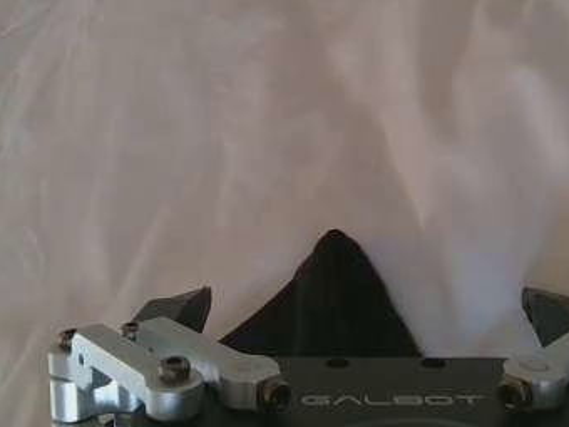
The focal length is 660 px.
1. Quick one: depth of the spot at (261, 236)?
Approx. 297 millimetres.
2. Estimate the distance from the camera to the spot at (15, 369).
Approx. 374 millimetres.
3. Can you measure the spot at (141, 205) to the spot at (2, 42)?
Approx. 407 millimetres.
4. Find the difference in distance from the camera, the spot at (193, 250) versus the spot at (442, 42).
Approx. 53 millimetres.
